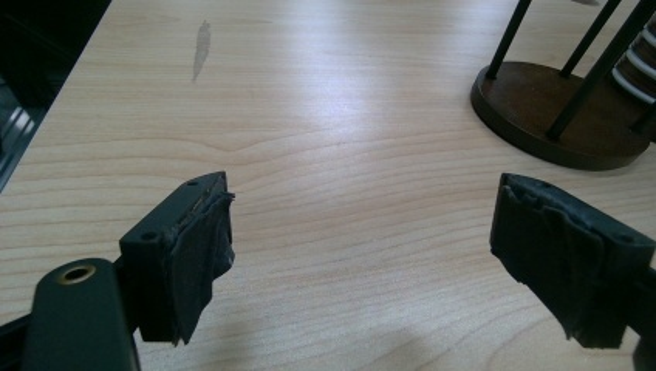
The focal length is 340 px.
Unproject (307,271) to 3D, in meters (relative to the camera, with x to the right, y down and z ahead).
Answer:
(-0.008, 0.033, 0.129)

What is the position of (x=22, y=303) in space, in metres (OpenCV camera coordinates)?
(-0.093, 0.036, 0.102)

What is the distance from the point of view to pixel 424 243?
0.472 ft

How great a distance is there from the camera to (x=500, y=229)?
0.303 ft

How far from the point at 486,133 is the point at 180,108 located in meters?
0.182

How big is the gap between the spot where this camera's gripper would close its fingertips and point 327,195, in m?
0.044

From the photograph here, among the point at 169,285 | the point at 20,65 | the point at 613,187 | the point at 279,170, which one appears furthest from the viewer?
the point at 20,65

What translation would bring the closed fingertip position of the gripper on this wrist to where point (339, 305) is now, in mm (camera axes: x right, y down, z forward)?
(-5, 36, 8)

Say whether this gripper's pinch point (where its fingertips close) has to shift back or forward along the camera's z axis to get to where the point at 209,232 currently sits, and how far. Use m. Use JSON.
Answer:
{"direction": "back", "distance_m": 0.033}

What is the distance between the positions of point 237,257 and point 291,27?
0.220 m

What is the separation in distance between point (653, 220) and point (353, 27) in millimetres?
246

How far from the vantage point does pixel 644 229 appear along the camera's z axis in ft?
0.542

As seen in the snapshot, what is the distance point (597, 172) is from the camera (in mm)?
192

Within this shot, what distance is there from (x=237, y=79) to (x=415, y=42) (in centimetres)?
16.1

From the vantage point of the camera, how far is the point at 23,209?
0.437 ft

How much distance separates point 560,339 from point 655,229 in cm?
9.6

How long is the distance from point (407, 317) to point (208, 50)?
21.7 cm

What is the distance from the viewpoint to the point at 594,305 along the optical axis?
66mm

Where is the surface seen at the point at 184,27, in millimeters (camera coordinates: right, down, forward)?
(-110, -123, 258)

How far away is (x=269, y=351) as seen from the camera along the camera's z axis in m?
0.108

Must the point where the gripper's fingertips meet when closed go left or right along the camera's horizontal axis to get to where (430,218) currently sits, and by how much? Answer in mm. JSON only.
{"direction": "right", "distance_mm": 38}

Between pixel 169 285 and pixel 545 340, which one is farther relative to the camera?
pixel 545 340

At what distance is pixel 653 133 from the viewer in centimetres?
21.5

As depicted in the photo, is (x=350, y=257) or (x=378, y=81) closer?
(x=350, y=257)

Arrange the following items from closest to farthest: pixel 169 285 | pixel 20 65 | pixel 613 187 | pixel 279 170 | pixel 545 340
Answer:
pixel 169 285 < pixel 545 340 < pixel 279 170 < pixel 613 187 < pixel 20 65

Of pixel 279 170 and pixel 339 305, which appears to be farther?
pixel 279 170

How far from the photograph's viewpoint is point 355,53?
25.9 centimetres
